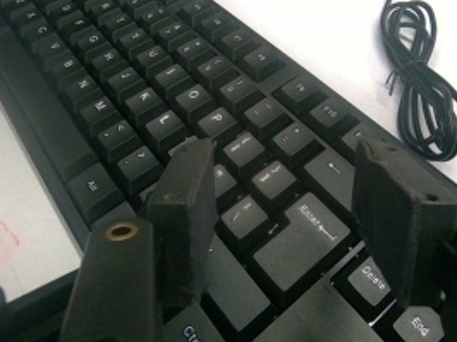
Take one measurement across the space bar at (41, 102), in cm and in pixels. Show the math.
Physical span ≈ 1.7 cm
Edge pixels: (24, 113), (54, 94)
Apparent span = √((54 − 24)² + (113 − 94)²) = 36 px
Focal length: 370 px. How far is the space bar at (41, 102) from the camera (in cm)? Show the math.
Distance = focal length × physical span ÷ apparent span = 370 × 1.7 ÷ 36 = 17.5 cm
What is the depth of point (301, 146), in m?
0.155
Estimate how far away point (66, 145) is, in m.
0.165
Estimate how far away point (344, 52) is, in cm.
22.2
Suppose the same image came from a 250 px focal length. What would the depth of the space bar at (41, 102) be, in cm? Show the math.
Distance = focal length × physical span ÷ apparent span = 250 × 1.7 ÷ 36 = 11.8 cm
